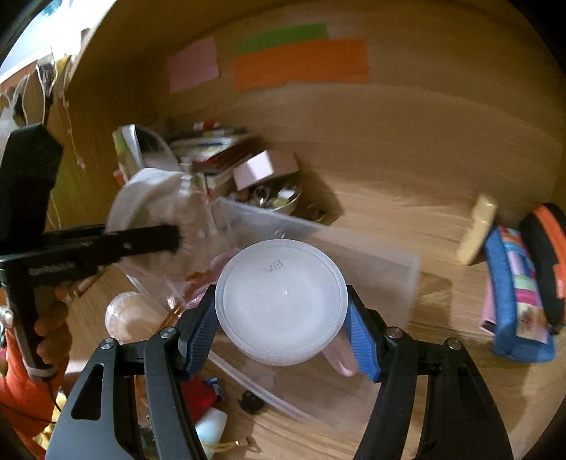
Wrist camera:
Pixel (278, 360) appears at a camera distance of 81 millimeters.
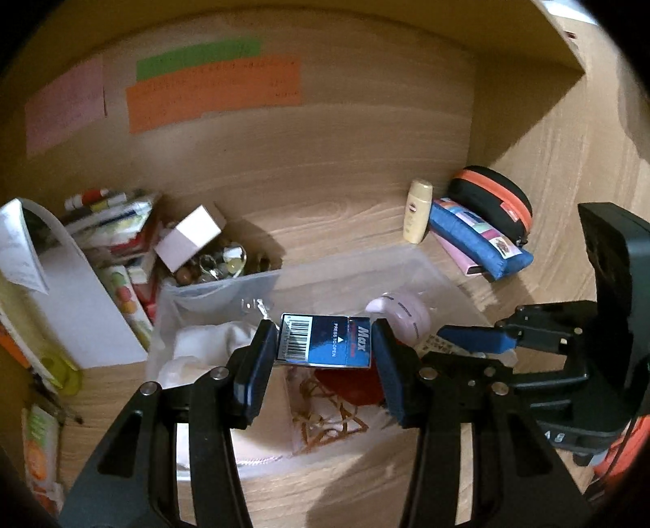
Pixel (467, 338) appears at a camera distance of 147 millimeters.
